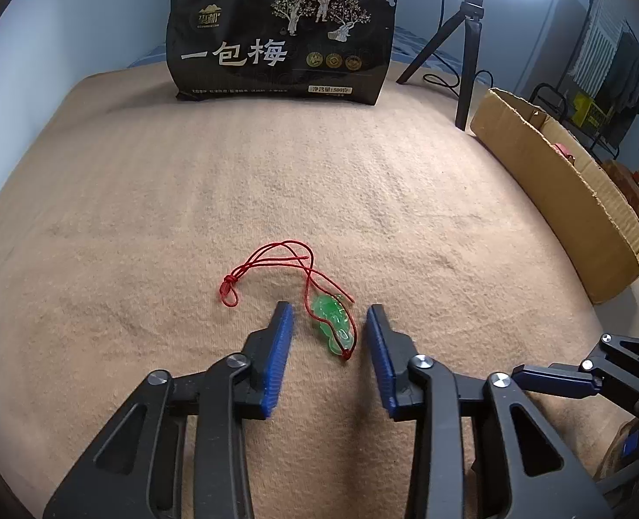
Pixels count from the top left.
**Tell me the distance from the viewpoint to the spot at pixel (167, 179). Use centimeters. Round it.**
16 centimeters.

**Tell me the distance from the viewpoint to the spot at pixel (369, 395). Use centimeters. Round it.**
11 centimeters.

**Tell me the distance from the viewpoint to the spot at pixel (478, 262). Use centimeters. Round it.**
15 centimeters.

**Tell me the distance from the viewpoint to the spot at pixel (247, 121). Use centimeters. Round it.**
21 centimeters.

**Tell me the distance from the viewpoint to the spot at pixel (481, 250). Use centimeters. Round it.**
16 centimeters.

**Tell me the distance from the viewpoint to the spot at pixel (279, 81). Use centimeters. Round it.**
22 centimeters.

